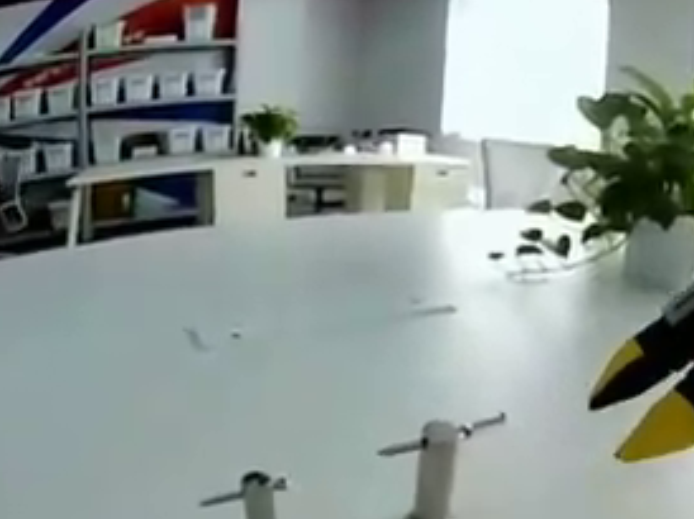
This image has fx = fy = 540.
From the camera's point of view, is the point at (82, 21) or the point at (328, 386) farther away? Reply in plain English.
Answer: The more distant is the point at (82, 21).
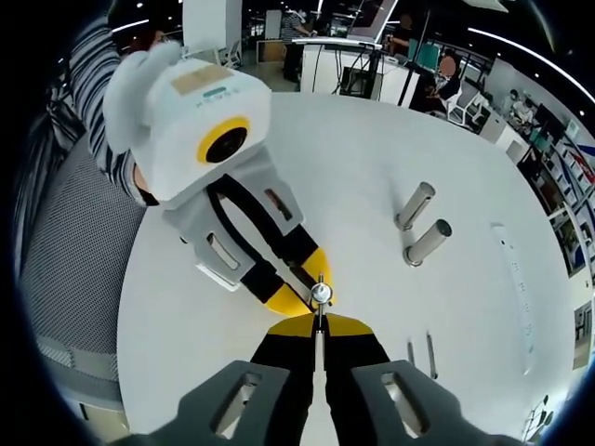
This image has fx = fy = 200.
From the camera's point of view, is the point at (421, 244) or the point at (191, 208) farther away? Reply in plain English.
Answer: The more distant is the point at (421, 244).
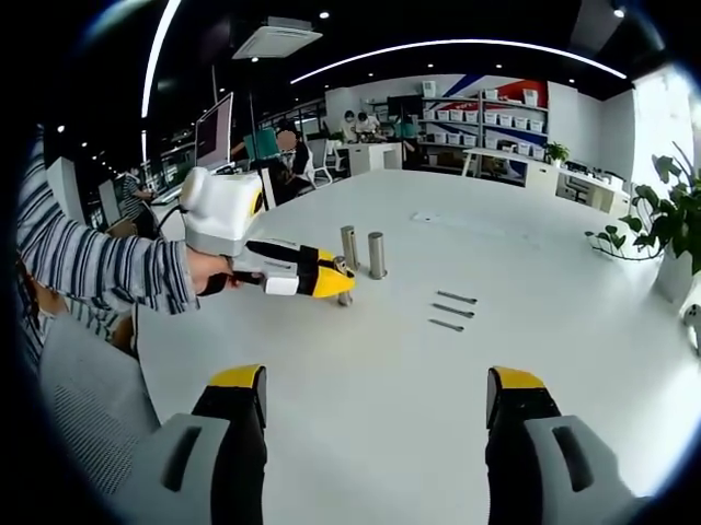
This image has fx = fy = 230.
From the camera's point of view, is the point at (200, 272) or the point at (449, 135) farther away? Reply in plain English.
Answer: The more distant is the point at (449, 135).
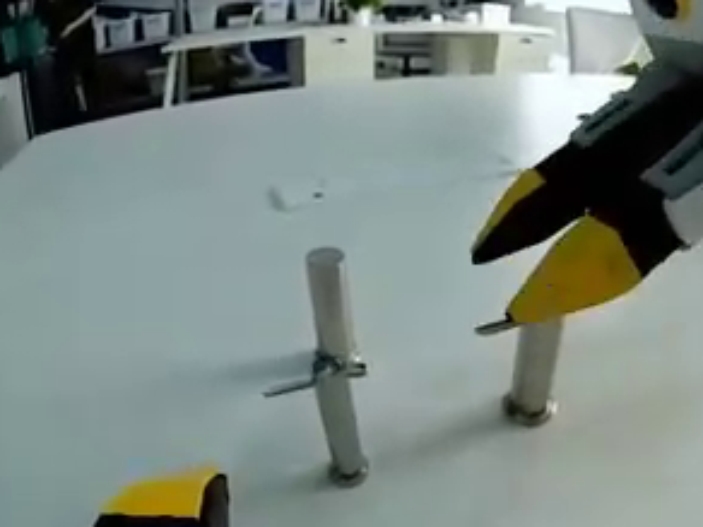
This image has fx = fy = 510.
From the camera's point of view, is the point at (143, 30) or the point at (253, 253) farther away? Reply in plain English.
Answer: The more distant is the point at (143, 30).
